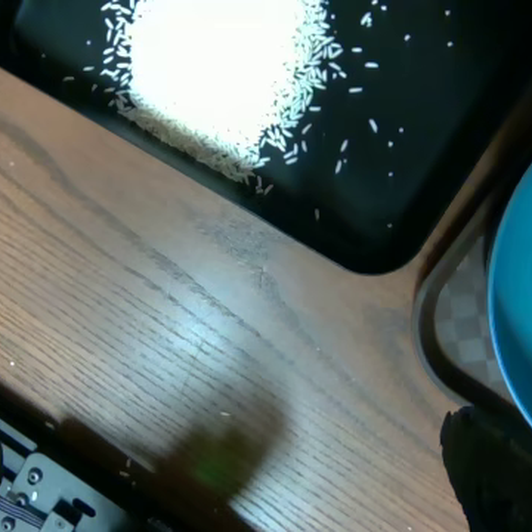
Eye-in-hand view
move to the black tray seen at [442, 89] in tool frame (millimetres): right 114, then up 47, then forward 187
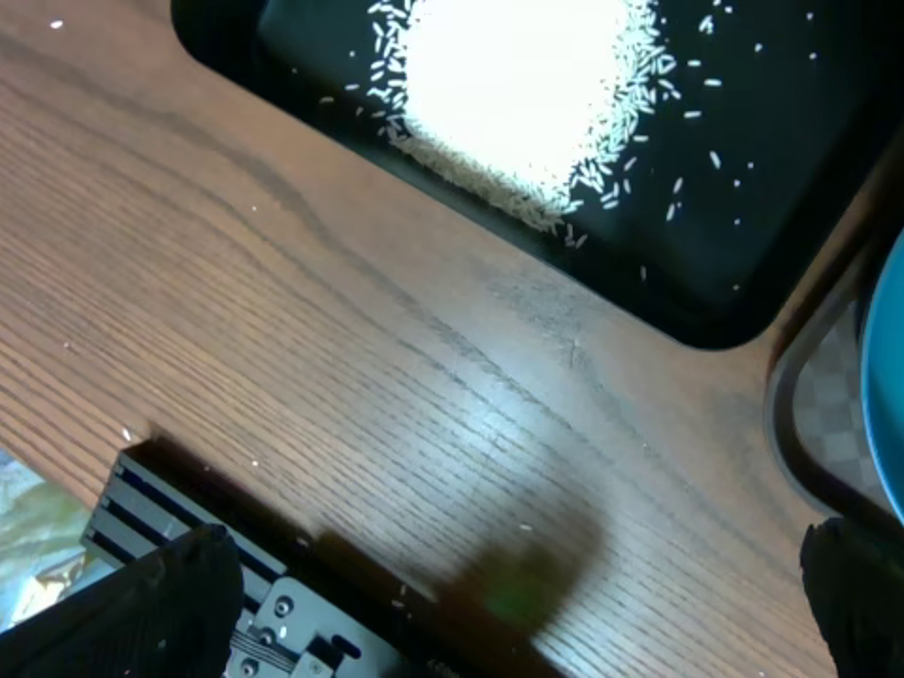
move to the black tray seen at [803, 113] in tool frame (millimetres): right 114, then up 47, then forward 187
